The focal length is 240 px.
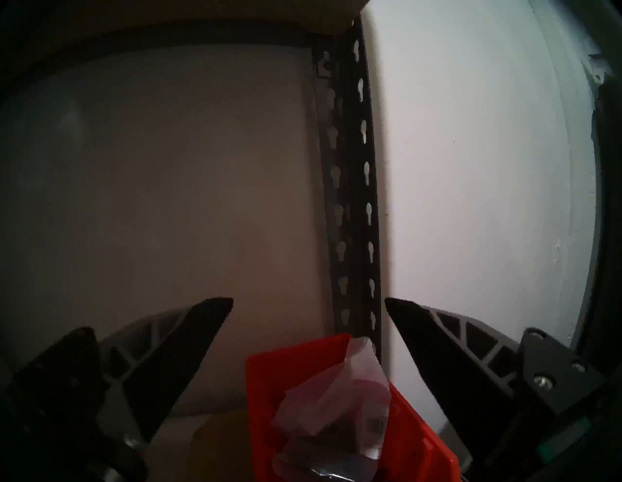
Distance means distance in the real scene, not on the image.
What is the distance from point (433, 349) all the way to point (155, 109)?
254mm

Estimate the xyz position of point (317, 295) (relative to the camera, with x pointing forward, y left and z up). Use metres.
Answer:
(0.261, -0.010, -0.062)

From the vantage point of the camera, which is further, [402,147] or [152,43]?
[402,147]

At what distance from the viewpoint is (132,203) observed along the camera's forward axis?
19.1 centimetres

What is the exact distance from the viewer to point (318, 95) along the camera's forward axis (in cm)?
21.7

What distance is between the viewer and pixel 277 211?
234 millimetres

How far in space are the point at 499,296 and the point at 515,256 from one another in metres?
0.080

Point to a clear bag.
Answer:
(337,403)

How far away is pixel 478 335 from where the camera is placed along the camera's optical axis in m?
0.071

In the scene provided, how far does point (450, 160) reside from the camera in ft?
0.970

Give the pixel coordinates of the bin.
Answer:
(266, 386)

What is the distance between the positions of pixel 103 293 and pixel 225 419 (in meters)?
0.173

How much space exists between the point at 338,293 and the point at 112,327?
232mm

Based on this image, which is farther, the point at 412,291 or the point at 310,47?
the point at 412,291

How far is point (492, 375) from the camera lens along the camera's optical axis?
0.176 feet

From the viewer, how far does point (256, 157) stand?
0.717 feet

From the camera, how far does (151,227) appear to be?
0.656 ft

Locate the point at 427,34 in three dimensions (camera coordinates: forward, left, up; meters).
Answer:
(0.255, -0.154, 0.268)

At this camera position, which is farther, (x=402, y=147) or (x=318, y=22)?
(x=402, y=147)
